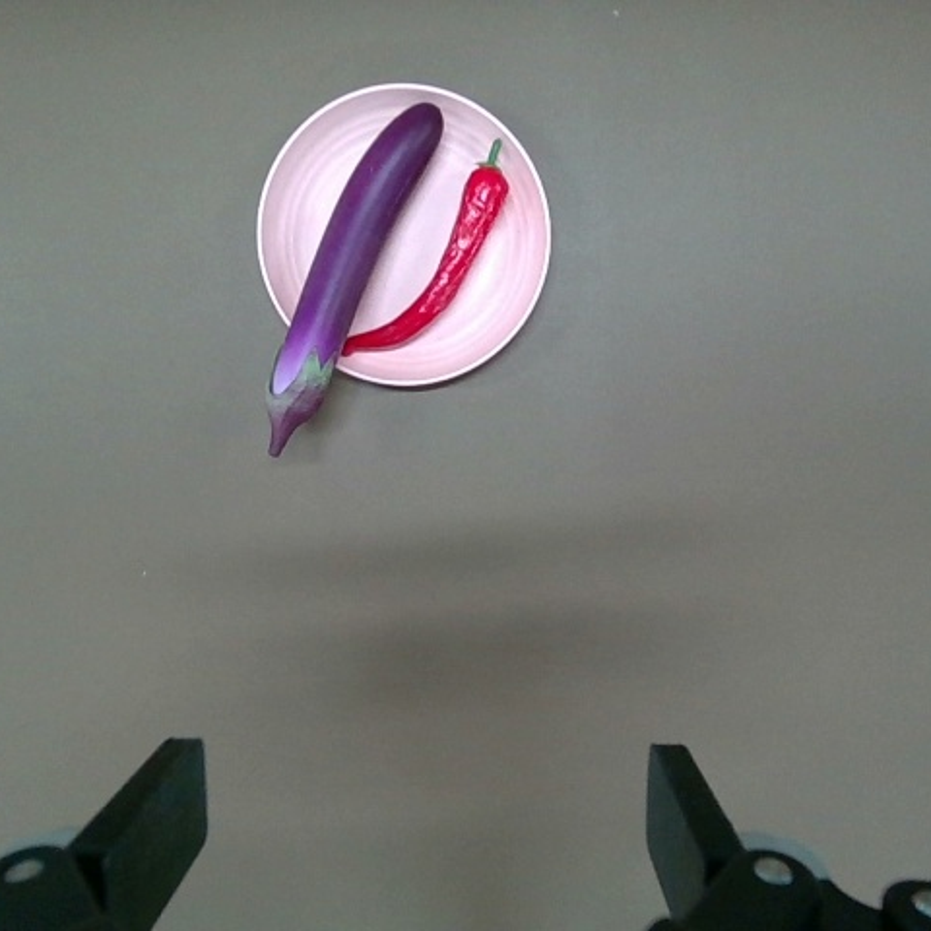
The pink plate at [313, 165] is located 44.9 centimetres from the end effector's fingertips.
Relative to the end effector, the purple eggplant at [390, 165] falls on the left.
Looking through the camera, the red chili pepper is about 50.4 centimetres away.
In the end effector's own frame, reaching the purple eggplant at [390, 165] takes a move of 4.7 centimetres to the left, 23.3 centimetres up and 34.4 centimetres forward.
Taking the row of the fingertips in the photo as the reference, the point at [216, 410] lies above it.
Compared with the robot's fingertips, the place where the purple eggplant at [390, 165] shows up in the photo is higher.
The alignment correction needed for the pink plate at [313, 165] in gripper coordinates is 10.2 centimetres to the left and 24.0 centimetres up.
